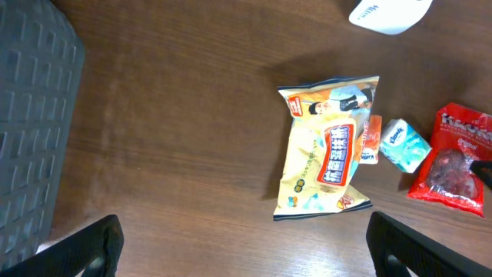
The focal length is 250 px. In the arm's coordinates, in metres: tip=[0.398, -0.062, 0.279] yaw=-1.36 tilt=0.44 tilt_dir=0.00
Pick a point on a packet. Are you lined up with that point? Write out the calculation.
Packet: pixel (447, 185)
Spot straight below the gripper: (227, 155)
Gap right in the picture ~ 0.339 m
Gap up in the picture ~ -0.042 m
Picture right, in the arm's axes = (cos(yaw), sin(yaw)) = (cos(-1.36), sin(-1.36)) = (0.209, -0.978)
Picture up, in the arm's axes = (-sin(yaw), cos(yaw)) = (0.978, 0.209)
Move = gap right * picture right + gap up * picture up = 0.339 * (0.209, -0.978) + (-0.042) * (0.978, 0.209) = (0.030, -0.340) m
Target = tip + move = (0.398, -0.062) + (0.030, -0.340) = (0.428, -0.402) m
Length of the move = sqrt(0.030**2 + (-0.340)**2) = 0.341 m
Lined up (within 0.02 m)? 0.341 >= 0.02, so no
